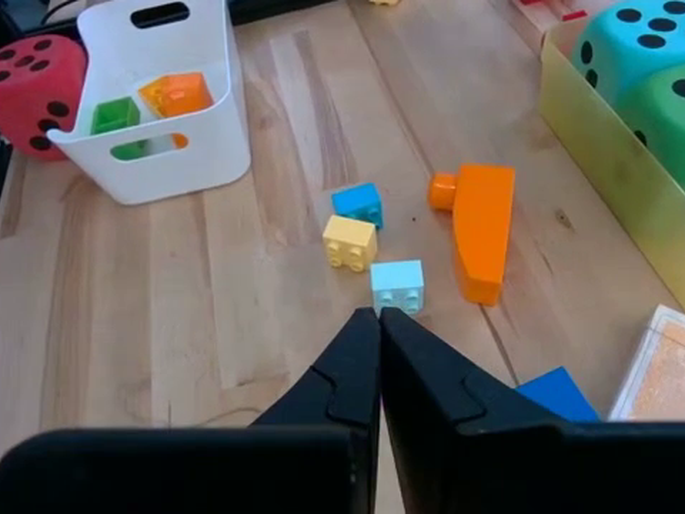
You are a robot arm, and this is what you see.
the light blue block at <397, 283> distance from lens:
286 millimetres
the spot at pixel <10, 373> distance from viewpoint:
317 millimetres
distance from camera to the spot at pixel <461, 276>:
303 millimetres
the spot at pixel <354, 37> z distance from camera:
489 millimetres
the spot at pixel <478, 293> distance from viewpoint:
295 millimetres
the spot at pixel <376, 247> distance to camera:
329 millimetres
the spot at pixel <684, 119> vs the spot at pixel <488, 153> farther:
the spot at pixel <488, 153>
